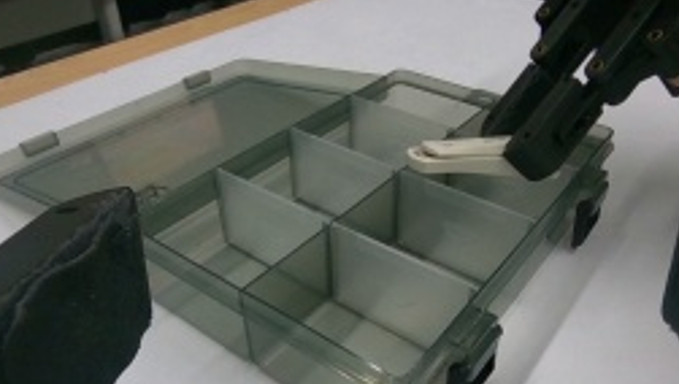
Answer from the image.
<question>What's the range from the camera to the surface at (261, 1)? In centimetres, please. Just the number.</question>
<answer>65.8</answer>
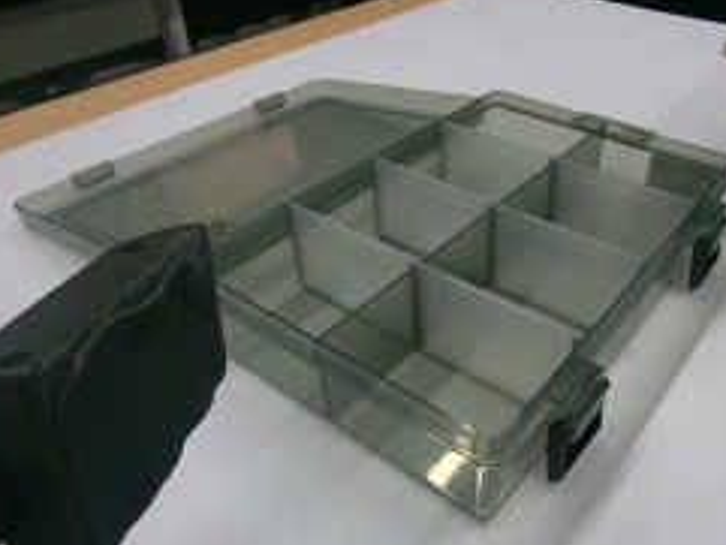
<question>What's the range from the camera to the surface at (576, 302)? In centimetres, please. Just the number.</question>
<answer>24.5</answer>
